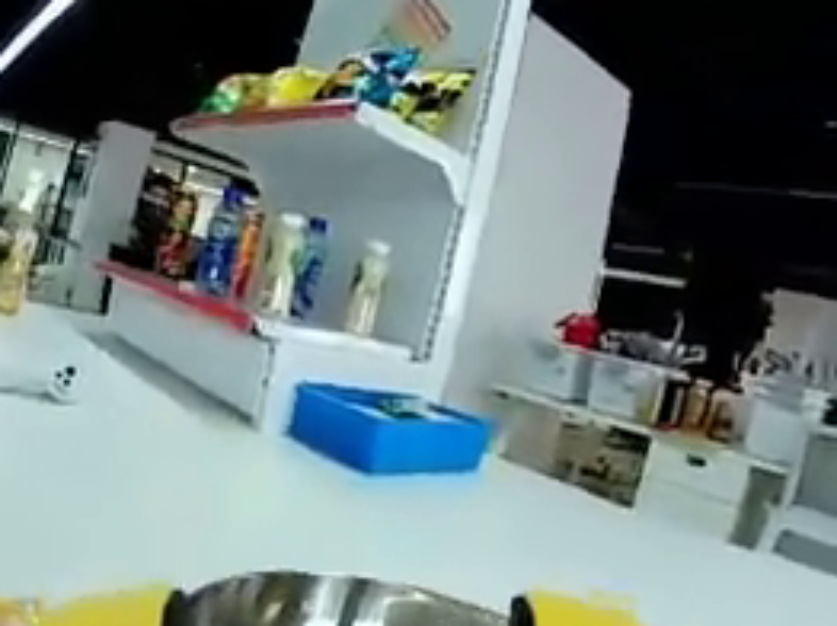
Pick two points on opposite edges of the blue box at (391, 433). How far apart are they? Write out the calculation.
True span ≈ 31.3 cm
Edge pixels: (291, 417), (483, 449)
Apparent span = √((483 - 291)² + (449 - 417)²) = 195 px
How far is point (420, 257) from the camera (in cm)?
127.1
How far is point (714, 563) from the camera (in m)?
0.75
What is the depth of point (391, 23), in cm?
151.0
